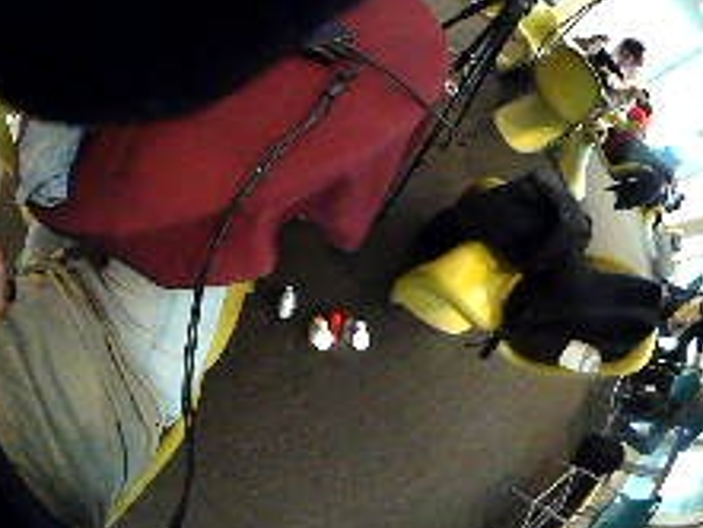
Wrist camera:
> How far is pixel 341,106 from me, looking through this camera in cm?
Roughly 23.6 centimetres from the viewpoint.
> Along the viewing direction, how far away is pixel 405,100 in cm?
It's 25.4 centimetres away.
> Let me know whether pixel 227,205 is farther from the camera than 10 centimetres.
Yes
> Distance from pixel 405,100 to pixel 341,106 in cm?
Around 8.4 centimetres.
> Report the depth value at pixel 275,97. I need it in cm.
Depth: 22.2 centimetres.
